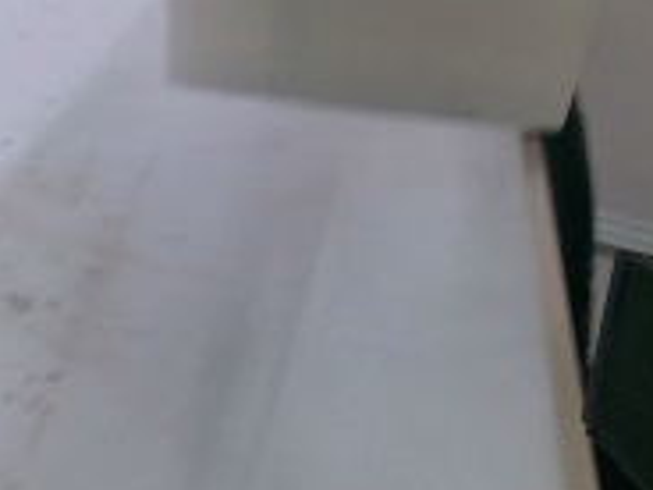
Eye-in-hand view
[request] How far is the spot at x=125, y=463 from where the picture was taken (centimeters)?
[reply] ~19.6 centimeters
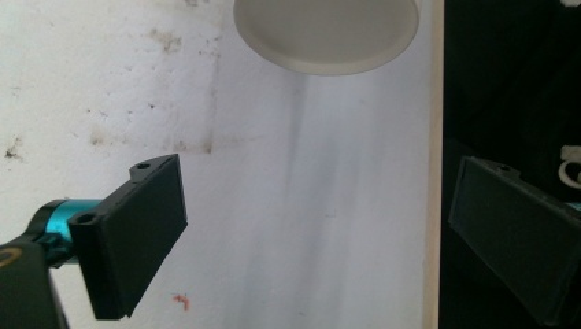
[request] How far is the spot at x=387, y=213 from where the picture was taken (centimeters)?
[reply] ~18.8 centimeters
